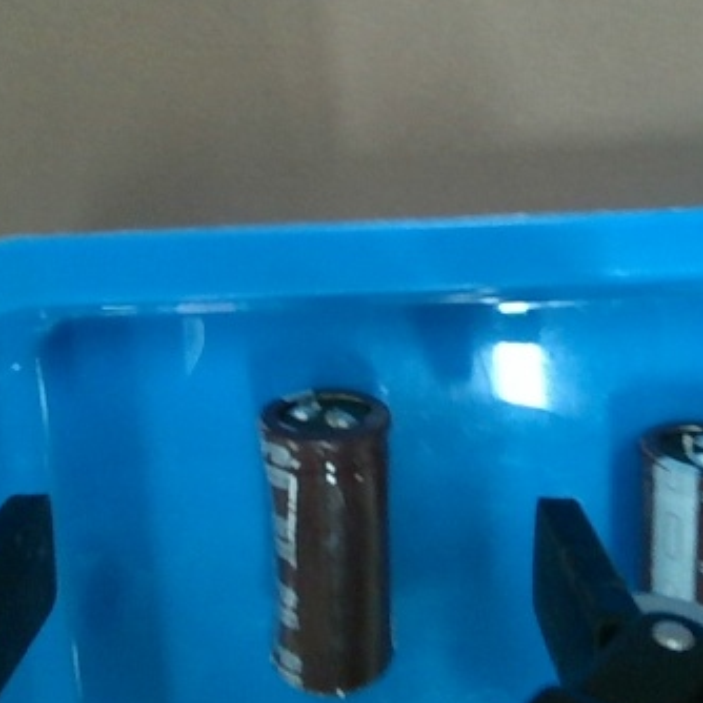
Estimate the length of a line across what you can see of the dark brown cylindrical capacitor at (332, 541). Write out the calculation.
Physical span ~ 2.4 cm
Edge pixels: (273, 542), (385, 541)
Span in the image = sqrt((385 - 273)**2 + (542 - 541)**2) = 112 px
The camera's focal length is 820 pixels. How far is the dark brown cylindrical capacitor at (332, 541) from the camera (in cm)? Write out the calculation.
Distance from the camera = focal length * physical span / span in the image = 820 * 2.4 / 112 = 17.6 cm
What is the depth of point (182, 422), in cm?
19.8
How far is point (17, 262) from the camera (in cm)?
16.1
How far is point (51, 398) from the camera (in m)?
0.196
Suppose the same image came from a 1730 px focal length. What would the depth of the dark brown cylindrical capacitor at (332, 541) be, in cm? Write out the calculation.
Distance from the camera = focal length * physical span / span in the image = 1730 * 2.4 / 112 = 37.1 cm
